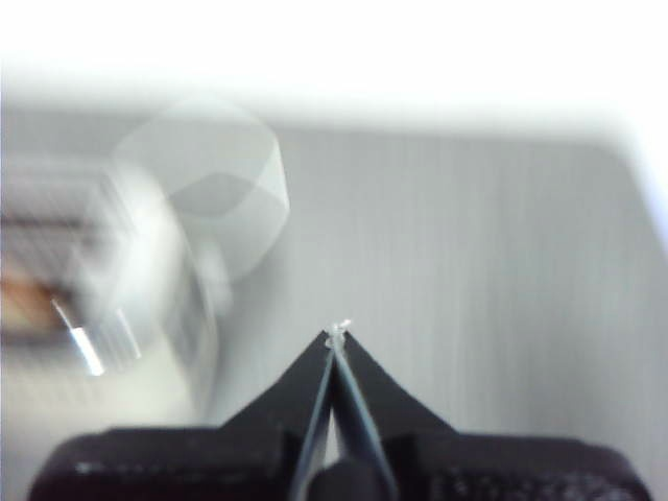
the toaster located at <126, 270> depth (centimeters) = 35.5
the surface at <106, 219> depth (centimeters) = 37.6
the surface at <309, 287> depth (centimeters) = 56.0
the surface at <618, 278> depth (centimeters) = 57.4
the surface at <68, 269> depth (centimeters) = 35.3
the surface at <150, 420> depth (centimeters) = 43.2
